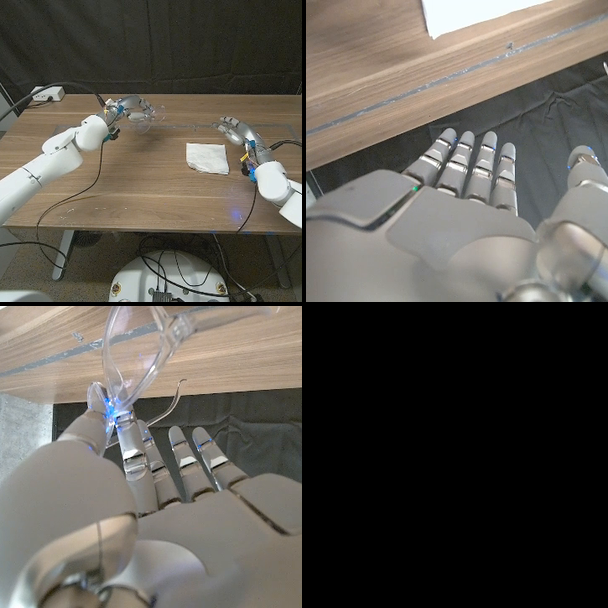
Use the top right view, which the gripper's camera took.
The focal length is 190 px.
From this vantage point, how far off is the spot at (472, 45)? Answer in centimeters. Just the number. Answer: 24.6
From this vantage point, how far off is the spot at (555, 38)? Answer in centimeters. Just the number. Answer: 31.2
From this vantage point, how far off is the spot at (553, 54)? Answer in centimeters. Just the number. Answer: 38.8
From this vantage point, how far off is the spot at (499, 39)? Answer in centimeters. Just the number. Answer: 25.5
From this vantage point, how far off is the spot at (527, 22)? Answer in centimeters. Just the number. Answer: 23.6
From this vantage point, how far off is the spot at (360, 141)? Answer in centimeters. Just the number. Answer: 50.9
